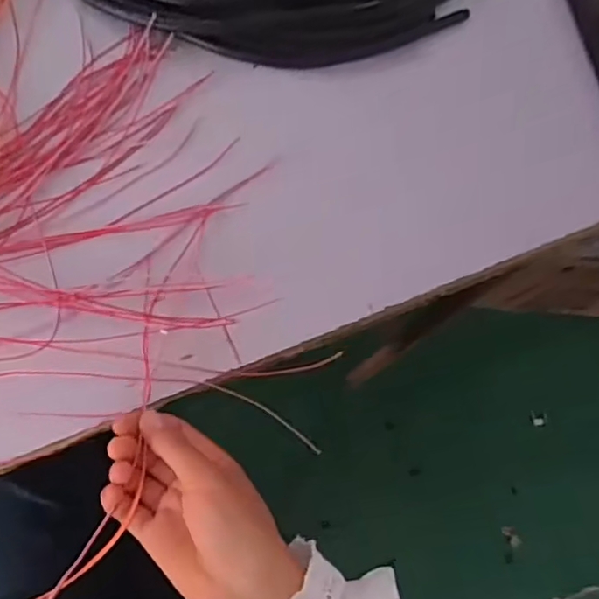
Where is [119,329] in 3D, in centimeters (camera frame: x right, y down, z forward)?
(-11.9, 1.9, 39.8)

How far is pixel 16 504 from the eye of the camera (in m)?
0.47

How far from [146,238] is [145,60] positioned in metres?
0.14

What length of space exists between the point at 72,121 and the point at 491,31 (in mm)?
322

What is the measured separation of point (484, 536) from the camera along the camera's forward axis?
1.26 metres

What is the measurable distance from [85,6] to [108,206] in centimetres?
16.6

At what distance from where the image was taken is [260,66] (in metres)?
0.50

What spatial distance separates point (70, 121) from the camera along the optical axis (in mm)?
447

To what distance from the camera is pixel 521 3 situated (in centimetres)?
56.9

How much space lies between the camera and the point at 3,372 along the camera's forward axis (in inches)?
14.74

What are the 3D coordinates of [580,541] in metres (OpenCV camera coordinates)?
(0.631, 0.584, 1.613)

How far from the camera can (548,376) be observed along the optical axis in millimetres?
1700

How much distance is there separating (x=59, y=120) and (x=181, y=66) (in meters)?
0.10

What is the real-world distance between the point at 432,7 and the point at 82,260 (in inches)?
13.06

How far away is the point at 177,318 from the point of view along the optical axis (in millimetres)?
411

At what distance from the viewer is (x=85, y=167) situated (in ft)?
1.45

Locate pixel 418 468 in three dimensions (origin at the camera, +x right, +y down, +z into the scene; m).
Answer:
(0.213, 0.333, 1.271)
